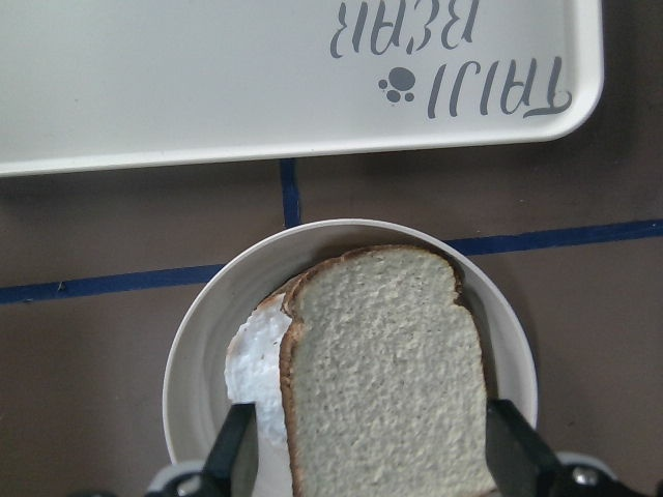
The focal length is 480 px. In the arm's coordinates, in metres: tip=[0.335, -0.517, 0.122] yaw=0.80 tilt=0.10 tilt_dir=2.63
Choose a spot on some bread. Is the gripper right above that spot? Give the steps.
Bread: pixel (383, 374)
Going straight down, the gripper lands at: (363, 370)
Offset right in the picture ~ 0.010 m
Offset up in the picture ~ -0.003 m
Picture right, in the arm's axes = (cos(yaw), sin(yaw)) = (cos(0.80), sin(0.80)) = (0.697, 0.717)
Picture up, in the arm's axes = (-sin(yaw), cos(yaw)) = (-0.717, 0.697)
Move = offset right * picture right + offset up * picture up = 0.010 * (0.697, 0.717) + (-0.003) * (-0.717, 0.697) = (0.009, 0.005) m
Goal = tip + move = (0.335, -0.517) + (0.009, 0.005) = (0.344, -0.512) m
Length of the move = sqrt(0.009**2 + 0.005**2) = 0.010 m
Lined up (within 0.02 m)? 0.010 < 0.02, so yes
